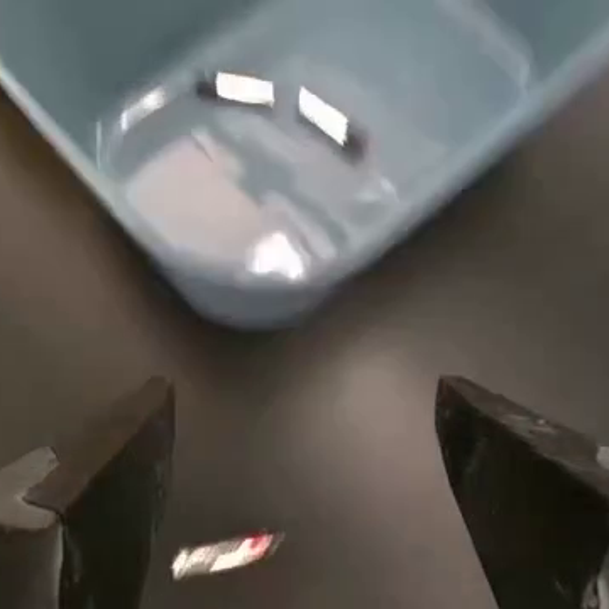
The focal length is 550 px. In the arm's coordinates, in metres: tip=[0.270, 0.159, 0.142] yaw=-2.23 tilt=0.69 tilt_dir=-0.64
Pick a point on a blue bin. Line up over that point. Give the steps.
Blue bin: at (263, 210)
Spot straight below the gripper: (278, 454)
Gap right in the image ≈ -0.006 m
Gap up in the image ≈ 0.122 m
Image right, in the arm's axes = (cos(yaw), sin(yaw)) = (cos(-2.23), sin(-2.23)) = (-0.612, -0.790)
Image up, in the arm's axes = (-sin(yaw), cos(yaw)) = (0.790, -0.612)
Move = gap right × image right + gap up × image up = -0.006 × (-0.612, -0.790) + 0.122 × (0.790, -0.612) = (0.100, -0.070) m
Target = tip + move = (0.270, 0.159) + (0.100, -0.070) = (0.370, 0.089) m
Length of the move = √(0.100² + (-0.070)²) = 0.122 m
Lined up to begin with (within 0.02 m)? 0.122 ≥ 0.02, so no
